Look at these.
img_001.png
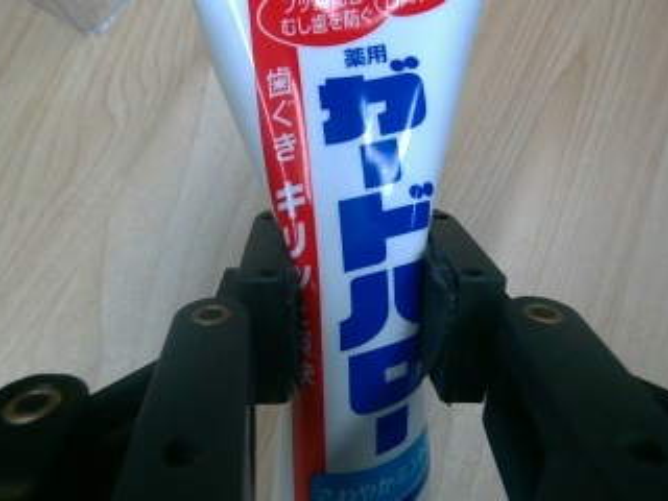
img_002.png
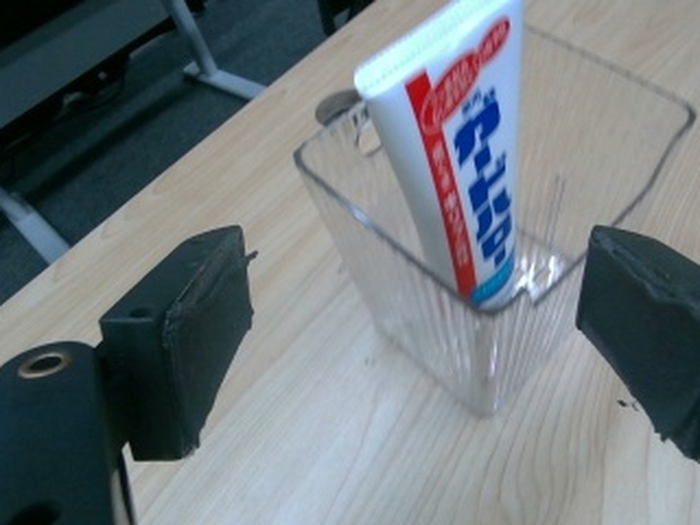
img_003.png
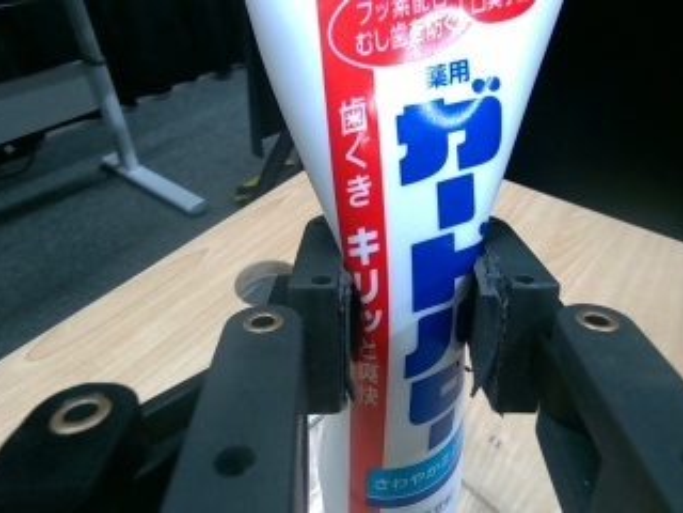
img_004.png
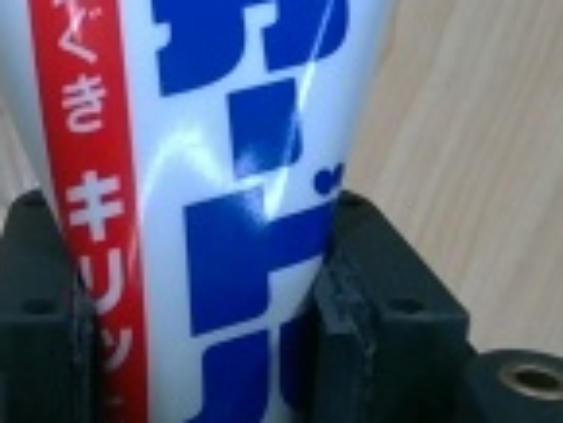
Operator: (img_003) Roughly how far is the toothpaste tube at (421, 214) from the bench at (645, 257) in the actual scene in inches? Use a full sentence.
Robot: The toothpaste tube at (421, 214) and the bench at (645, 257) sit about 14.9 inches from each other.
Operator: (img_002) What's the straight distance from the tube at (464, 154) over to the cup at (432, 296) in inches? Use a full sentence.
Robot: distance from the tube at (464, 154) to the cup at (432, 296) is roughly 1.9 inches
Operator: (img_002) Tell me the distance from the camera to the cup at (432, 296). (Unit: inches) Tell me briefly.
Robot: The depth of the cup at (432, 296) is 5.7 inches.
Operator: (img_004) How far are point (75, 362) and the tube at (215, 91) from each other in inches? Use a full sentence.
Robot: Going straight from point (75, 362) to the tube at (215, 91) covers 1.2 inches.
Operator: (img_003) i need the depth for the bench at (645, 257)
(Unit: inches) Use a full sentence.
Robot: The distance from the camera to the bench at (645, 257) is 14.6 inches.
